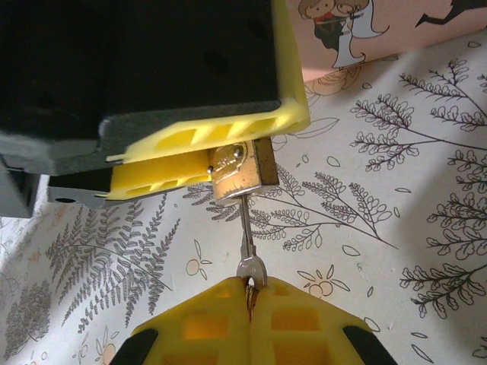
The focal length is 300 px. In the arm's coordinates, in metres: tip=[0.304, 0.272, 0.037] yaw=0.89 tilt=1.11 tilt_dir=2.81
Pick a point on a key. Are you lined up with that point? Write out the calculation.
Key: pixel (247, 255)
Where the gripper would land, going straight down: (284, 305)
Offset right in the image: about 0.003 m
Offset up in the image: about 0.011 m
Image right, in the arm's axes = (cos(yaw), sin(yaw)) = (cos(0.89), sin(0.89)) = (0.629, 0.777)
Image up, in the arm's axes = (-sin(yaw), cos(yaw)) = (-0.777, 0.629)
Move = offset right * image right + offset up * image up = 0.003 * (0.629, 0.777) + 0.011 * (-0.777, 0.629) = (-0.007, 0.009) m
New position = tip + move = (0.304, 0.272) + (-0.007, 0.009) = (0.297, 0.281) m
Distance to move = sqrt((-0.007)^2 + 0.009^2) = 0.011 m
Lined up (within 0.02 m)? 0.011 < 0.02, so yes
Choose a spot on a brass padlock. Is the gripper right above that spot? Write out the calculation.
Brass padlock: pixel (237, 173)
Where the gripper would land, going straight down: (284, 305)
Offset right in the image: about 0.010 m (measured parallel to the ground, though from here the point appears left of the landing spot)
Offset up in the image: about 0.032 m
Image right, in the arm's axes = (cos(yaw), sin(yaw)) = (cos(0.89), sin(0.89)) = (0.629, 0.777)
Image up, in the arm's axes = (-sin(yaw), cos(yaw)) = (-0.777, 0.629)
Move = offset right * image right + offset up * image up = 0.010 * (0.629, 0.777) + 0.032 * (-0.777, 0.629) = (-0.019, 0.028) m
New position = tip + move = (0.304, 0.272) + (-0.019, 0.028) = (0.285, 0.300) m
Distance to move = sqrt((-0.019)^2 + 0.028^2) = 0.034 m
Lined up (within 0.02 m)? 0.034 >= 0.02, so no
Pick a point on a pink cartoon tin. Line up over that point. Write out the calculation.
Pink cartoon tin: pixel (380, 34)
Where the gripper would land, going straight down: (284, 305)
Offset right in the image: about 0.062 m
Offset up in the image: about 0.092 m
Image right, in the arm's axes = (cos(yaw), sin(yaw)) = (cos(0.89), sin(0.89)) = (0.629, 0.777)
Image up, in the arm's axes = (-sin(yaw), cos(yaw)) = (-0.777, 0.629)
Move = offset right * image right + offset up * image up = 0.062 * (0.629, 0.777) + 0.092 * (-0.777, 0.629) = (-0.032, 0.106) m
New position = tip + move = (0.304, 0.272) + (-0.032, 0.106) = (0.272, 0.378) m
Distance to move = sqrt((-0.032)^2 + 0.106^2) = 0.111 m
Already lined up (within 0.02 m)? 0.111 >= 0.02, so no
